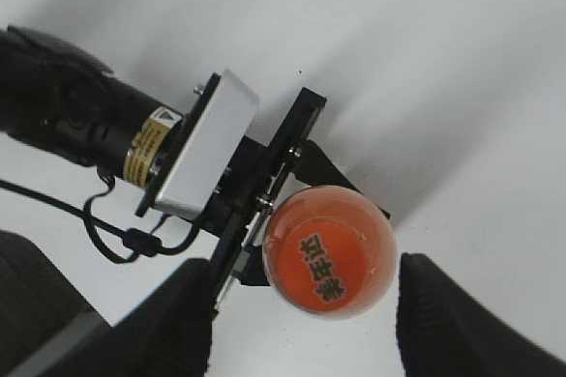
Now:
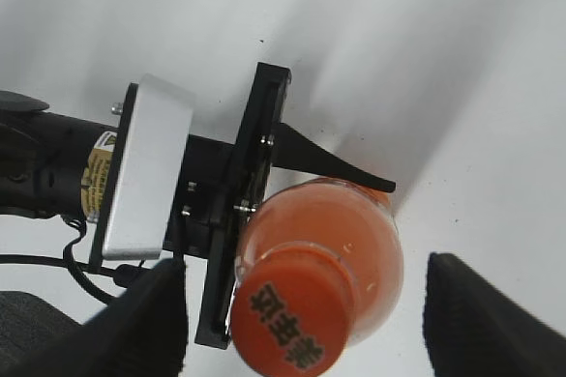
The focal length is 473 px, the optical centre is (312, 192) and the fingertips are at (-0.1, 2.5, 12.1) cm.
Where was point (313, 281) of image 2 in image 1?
[349, 238]
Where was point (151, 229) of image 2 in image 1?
[198, 193]
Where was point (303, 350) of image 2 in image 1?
[330, 287]
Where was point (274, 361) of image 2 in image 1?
[306, 291]
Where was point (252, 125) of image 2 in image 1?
[284, 135]
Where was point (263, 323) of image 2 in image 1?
[306, 261]
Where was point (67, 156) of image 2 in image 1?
[123, 117]
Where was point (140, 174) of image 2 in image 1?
[203, 144]
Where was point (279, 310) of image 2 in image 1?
[320, 255]
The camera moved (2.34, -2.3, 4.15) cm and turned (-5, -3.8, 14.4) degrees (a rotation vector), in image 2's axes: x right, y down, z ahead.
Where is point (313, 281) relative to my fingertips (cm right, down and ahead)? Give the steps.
In image 1: (349, 238)
Lens distortion: small
Without the rotation = (349, 238) rotated by (5, 3.8, -14.4) degrees = (385, 183)
Shift in y = 183 − 281 = -98 px
Pixels from centre = 183 − 192 = -9 px
Depth = (focal length × move down − pixels from centre × move ahead) / shift = (473 × (-2.3) − (-9) × 4.15) / (-98) = (-1087.9 − (-37.35)) / (-98) = -1050.55 / (-98) = 10.7 cm
Right of the camera = (x − centre x) × depth / focal length = (313 − 312) × 10.7 / 473 = 0.0 cm
Down from the camera = (y − centre y) × depth / focal length = (281 − 192) × 10.7 / 473 = 2.0 cm
Offset = (right, down, depth) − fingertips = (0.0, 2.0, 10.7) − (-0.1, 2.5, 12.1) = (0.1, -0.5, -1.4) cm
Would closing now pinch that exact spot? maybe
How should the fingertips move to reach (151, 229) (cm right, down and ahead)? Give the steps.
In image 1: (198, 193)
Lens distortion: small
Without the rotation = (198, 193) rotated by (5, 3.8, -14.4) degrees = (229, 176)
Shift in x = 229 − 151 = 78 px
Pixels from centre = 229 − 312 = -83 px
Depth = (focal length × move right − pixels from centre × move ahead) / shift = (473 × 2.34 − (-83) × 4.15) / 78 = (1106.82 − (-344.45)) / 78 = 1451.27 / 78 = 18.6 cm
Right of the camera = (x − centre x) × depth / focal length = (151 − 312) × 18.6 / 473 = -6.3 cm
Down from the camera = (y − centre y) × depth / focal length = (229 − 192) × 18.6 / 473 = 1.5 cm
Offset = (right, down, depth) − fingertips = (-6.3, 1.5, 18.6) − (-0.1, 2.5, 12.1) = (-6.2, -1.0, 6.5) cm
Would closing now pinch that exact spot? no
